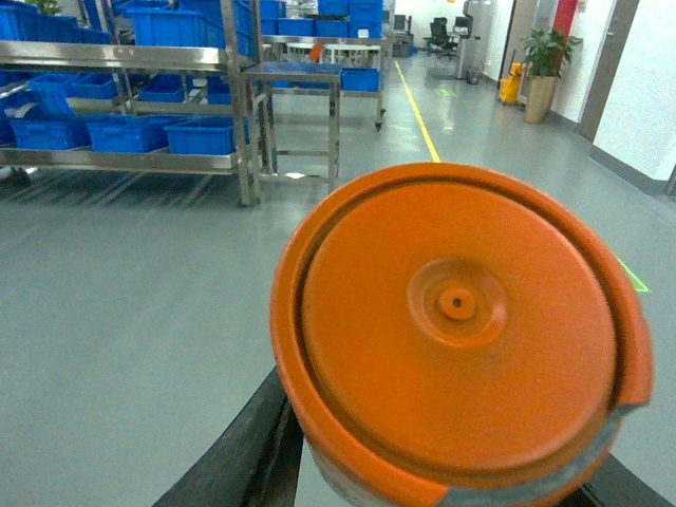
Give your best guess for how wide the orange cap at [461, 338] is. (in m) about 0.056 m
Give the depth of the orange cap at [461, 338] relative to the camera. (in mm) about 66 mm
